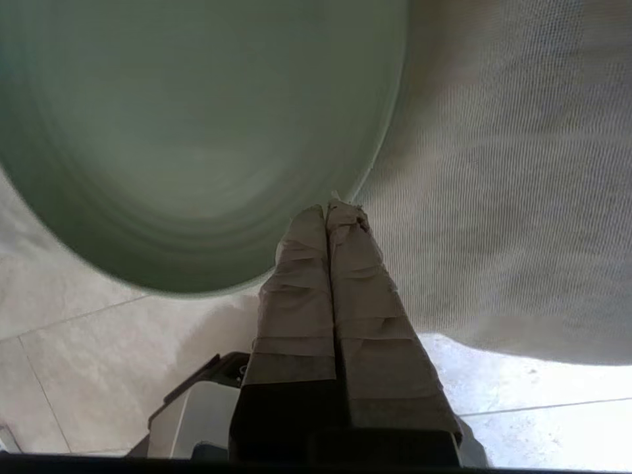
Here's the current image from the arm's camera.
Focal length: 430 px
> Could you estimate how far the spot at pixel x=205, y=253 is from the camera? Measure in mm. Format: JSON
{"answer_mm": 180}
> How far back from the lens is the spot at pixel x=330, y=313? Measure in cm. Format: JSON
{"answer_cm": 9}
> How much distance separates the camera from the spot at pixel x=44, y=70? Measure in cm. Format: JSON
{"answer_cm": 18}
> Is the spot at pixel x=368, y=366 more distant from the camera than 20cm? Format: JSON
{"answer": false}
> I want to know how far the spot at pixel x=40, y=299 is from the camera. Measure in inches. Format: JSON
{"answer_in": 36}
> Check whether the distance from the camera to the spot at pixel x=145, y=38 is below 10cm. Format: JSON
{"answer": false}
